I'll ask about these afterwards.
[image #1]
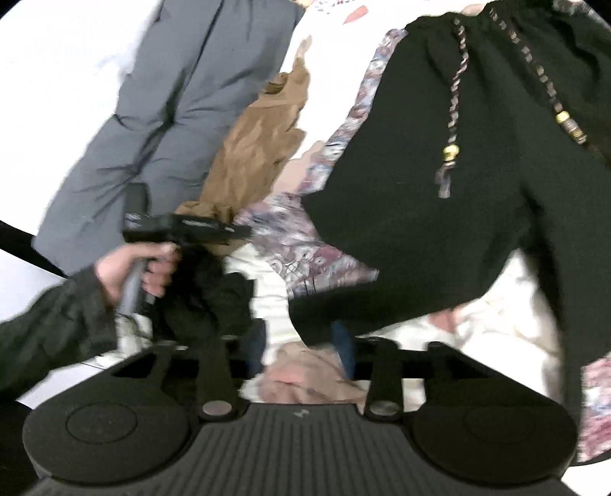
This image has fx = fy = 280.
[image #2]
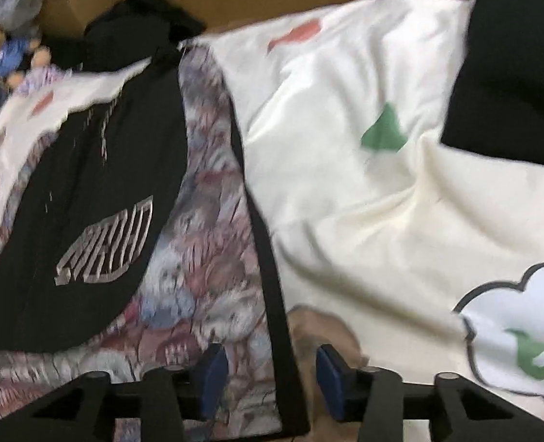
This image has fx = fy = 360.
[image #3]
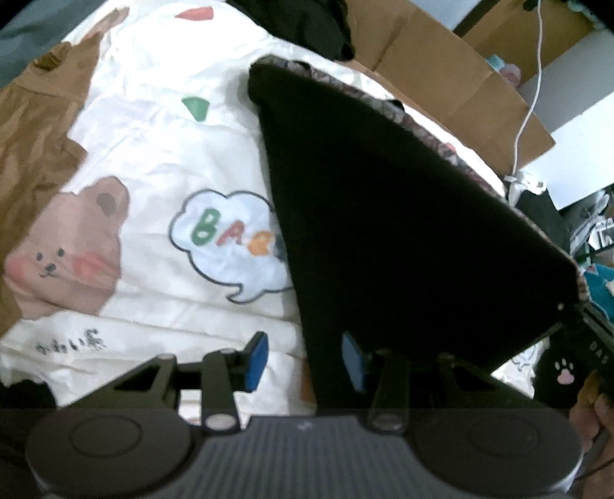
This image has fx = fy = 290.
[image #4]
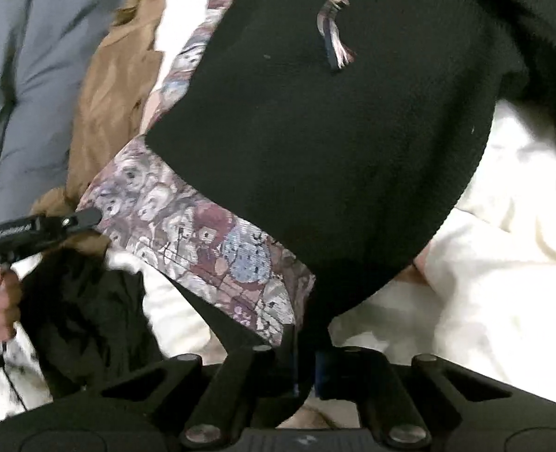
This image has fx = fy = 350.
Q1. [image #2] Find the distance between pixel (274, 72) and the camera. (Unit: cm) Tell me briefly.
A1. Looking through the camera, pixel (274, 72) is about 35.8 cm away.

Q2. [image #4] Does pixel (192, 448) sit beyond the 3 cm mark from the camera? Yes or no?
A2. Yes

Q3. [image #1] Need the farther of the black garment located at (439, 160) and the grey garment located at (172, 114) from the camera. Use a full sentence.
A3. Of the pair the black garment located at (439, 160) and the grey garment located at (172, 114), the one farther out is the grey garment.

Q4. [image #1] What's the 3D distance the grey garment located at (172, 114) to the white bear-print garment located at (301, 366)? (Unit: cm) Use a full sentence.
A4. distance from the grey garment located at (172, 114) to the white bear-print garment located at (301, 366) is roughly 67.1 cm

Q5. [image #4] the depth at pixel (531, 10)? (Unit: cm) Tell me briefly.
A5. Pixel (531, 10) has a depth from the camera of 10.1 cm.

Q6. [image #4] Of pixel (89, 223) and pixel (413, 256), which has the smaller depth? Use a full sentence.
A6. Out of pixel (89, 223) and pixel (413, 256), closest to the camera is pixel (413, 256).

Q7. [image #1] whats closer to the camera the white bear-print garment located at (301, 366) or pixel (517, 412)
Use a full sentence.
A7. Measured from the camera, the closer of the white bear-print garment located at (301, 366) and pixel (517, 412) is pixel (517, 412).

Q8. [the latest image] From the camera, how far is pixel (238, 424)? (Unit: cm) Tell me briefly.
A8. The camera sees pixel (238, 424) at a depth of 6.0 cm.

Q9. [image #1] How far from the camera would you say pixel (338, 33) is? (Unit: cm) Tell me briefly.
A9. Pixel (338, 33) is at a depth of 48.5 cm.

